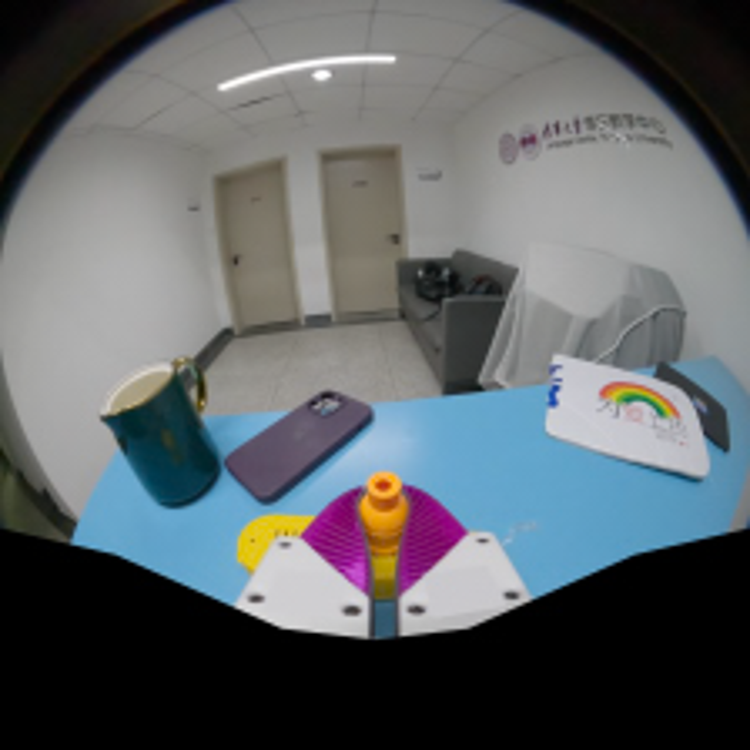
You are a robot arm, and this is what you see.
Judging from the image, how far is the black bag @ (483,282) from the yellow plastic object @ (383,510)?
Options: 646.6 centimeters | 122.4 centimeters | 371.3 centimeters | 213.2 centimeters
213.2 centimeters
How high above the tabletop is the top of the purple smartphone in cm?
1.7 centimeters
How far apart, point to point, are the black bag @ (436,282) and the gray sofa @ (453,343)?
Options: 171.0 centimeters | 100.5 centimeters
100.5 centimeters
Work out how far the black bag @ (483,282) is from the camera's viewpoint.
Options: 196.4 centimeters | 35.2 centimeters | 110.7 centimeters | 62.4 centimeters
196.4 centimeters
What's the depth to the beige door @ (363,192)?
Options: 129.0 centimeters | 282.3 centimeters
282.3 centimeters
